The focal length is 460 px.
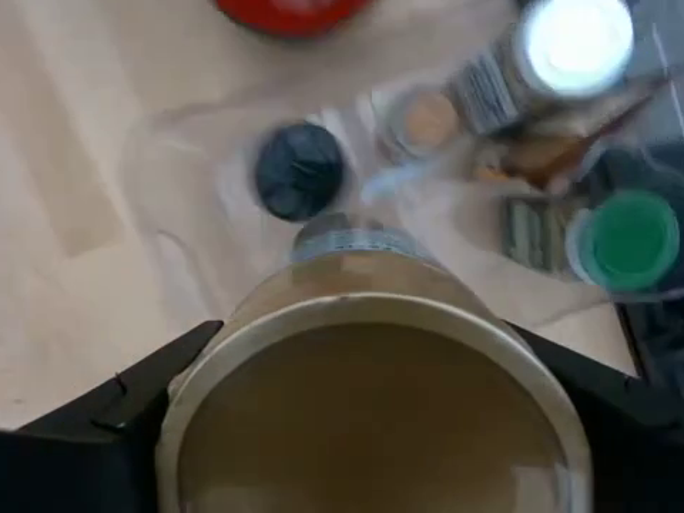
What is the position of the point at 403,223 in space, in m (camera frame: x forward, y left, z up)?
(0.322, -0.042, 0.023)

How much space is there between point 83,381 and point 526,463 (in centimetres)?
34.5

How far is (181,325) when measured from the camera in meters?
0.324

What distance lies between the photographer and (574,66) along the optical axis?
0.207 metres

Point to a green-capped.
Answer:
[630, 238]

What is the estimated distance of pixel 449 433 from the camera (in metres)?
0.064

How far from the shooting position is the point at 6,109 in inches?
11.79

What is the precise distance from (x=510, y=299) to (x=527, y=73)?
0.560 feet

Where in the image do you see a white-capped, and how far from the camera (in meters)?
(577, 42), 0.206 meters

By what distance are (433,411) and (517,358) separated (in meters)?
0.014

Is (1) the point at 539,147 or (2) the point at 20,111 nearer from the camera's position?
(1) the point at 539,147

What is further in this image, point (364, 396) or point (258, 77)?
point (258, 77)

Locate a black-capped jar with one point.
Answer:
(302, 168)

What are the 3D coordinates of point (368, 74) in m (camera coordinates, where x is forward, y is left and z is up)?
(0.310, -0.017, 0.121)

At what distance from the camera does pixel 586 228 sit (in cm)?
20.9

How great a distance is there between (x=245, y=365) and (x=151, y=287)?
286 millimetres

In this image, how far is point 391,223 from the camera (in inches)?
12.64

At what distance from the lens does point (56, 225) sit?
1.021 ft

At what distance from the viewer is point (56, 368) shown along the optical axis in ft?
1.062

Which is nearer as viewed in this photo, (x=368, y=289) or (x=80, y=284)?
(x=368, y=289)
